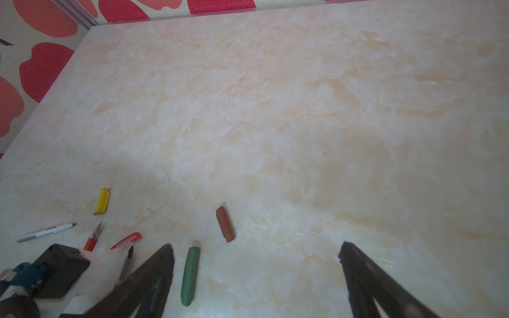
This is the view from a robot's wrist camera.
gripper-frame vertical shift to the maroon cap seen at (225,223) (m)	0.096 down
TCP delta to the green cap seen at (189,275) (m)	0.083 to the left, 0.138 down, 0.072 forward
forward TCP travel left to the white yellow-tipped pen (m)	0.158
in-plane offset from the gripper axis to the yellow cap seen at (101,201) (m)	0.264 to the left, 0.116 down
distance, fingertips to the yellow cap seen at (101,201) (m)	0.336
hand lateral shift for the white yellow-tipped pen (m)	0.375 to the left
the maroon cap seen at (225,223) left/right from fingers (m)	0.042 to the left
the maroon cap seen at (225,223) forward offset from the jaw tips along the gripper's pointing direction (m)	0.110
